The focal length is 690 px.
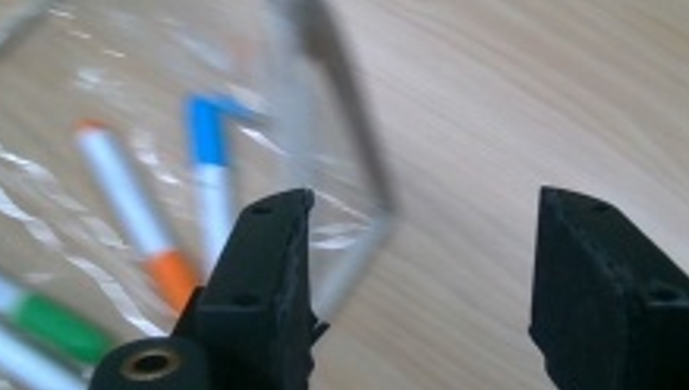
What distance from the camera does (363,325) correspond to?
32.0cm

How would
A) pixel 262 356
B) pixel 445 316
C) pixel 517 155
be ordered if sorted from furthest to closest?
pixel 517 155, pixel 445 316, pixel 262 356

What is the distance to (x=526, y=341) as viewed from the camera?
0.314 meters

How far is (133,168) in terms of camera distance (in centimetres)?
35.5

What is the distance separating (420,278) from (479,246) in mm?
34

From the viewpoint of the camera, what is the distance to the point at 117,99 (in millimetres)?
372

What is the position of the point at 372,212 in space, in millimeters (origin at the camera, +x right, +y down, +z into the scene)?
(14, 9, 340)

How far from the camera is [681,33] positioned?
37.7cm

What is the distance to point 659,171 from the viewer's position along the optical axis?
34.5 centimetres

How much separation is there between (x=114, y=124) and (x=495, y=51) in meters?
0.209

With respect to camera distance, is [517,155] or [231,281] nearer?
[231,281]

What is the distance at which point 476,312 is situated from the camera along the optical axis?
320 millimetres

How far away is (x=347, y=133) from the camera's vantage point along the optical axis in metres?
0.360

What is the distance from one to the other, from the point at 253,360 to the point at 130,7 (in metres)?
0.364

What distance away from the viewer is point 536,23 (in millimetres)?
383

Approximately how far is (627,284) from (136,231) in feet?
0.940

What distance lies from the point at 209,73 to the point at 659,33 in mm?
252

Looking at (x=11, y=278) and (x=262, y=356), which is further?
(x=11, y=278)

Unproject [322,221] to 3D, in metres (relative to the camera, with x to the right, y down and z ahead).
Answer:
(-0.011, 0.013, 0.342)

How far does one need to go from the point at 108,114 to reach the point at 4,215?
7.2 centimetres

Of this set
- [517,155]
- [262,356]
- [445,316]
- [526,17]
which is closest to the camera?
[262,356]

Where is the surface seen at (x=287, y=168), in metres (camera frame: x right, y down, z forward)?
(-0.029, -0.014, 0.353)

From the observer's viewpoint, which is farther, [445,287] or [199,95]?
[199,95]
